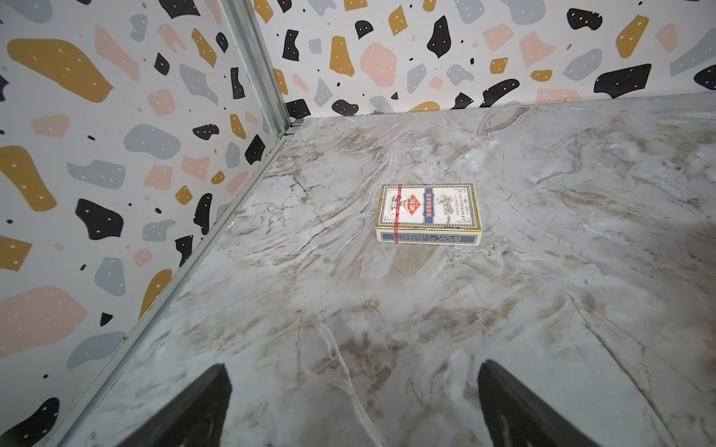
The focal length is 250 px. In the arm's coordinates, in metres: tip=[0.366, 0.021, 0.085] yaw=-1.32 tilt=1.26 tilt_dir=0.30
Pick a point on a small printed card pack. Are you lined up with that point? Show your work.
Small printed card pack: pixel (427, 213)
Going straight down, the gripper lands at: (374, 420)
Gap right in the image ≈ 0.059 m
Gap up in the image ≈ 0.138 m
Image right, in the arm's axes = (cos(yaw), sin(yaw)) = (cos(-1.32), sin(-1.32)) = (0.248, -0.969)
Image up, in the arm's axes = (-sin(yaw), cos(yaw)) = (0.969, 0.248)
Move = gap right × image right + gap up × image up = 0.059 × (0.248, -0.969) + 0.138 × (0.969, 0.248) = (0.148, -0.023) m
New position = tip + move = (0.366, 0.021) + (0.148, -0.023) = (0.514, -0.002) m
Distance to move = √(0.148² + (-0.023)²) = 0.150 m
Lined up (within 0.02 m)? 0.150 ≥ 0.02, so no
